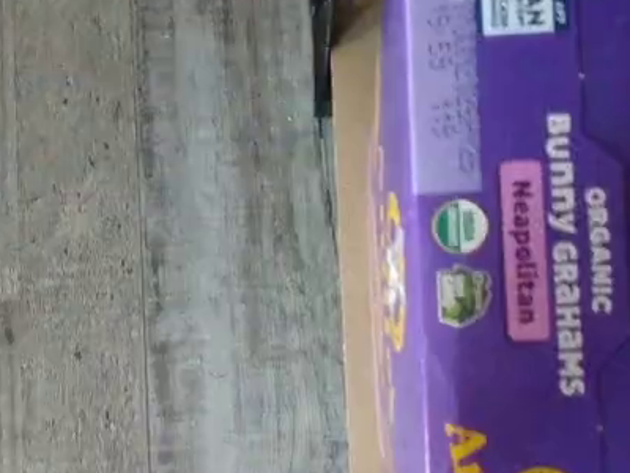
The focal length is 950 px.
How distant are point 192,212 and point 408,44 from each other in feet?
0.918

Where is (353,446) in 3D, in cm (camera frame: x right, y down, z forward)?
(1.5, 8.2, 36.7)

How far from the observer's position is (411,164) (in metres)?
0.173

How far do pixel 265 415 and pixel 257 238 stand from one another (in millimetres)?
82

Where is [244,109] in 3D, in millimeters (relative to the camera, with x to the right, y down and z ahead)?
(-33, -60, 452)

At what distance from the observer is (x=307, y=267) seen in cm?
44.2

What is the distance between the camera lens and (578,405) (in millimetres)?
164

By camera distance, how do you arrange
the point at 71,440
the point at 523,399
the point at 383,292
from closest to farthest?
the point at 523,399 → the point at 383,292 → the point at 71,440

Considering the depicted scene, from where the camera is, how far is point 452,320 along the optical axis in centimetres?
16.7

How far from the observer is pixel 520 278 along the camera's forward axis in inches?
6.59

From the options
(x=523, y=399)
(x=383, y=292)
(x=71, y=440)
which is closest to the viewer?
(x=523, y=399)

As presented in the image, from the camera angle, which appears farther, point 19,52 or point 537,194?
point 19,52

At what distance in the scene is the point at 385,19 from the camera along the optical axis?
22.0cm

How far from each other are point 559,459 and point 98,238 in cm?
31.4

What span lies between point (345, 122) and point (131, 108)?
0.123 metres

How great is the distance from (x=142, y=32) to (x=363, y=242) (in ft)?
0.546

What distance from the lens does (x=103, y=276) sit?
1.438ft

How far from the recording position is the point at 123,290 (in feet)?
1.436

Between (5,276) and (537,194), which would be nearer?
(537,194)

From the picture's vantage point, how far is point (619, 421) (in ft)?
0.538

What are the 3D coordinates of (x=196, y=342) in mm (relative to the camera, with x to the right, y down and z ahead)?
(-55, 49, 435)

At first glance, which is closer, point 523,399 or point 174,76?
point 523,399

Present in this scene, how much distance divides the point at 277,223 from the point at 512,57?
279 millimetres
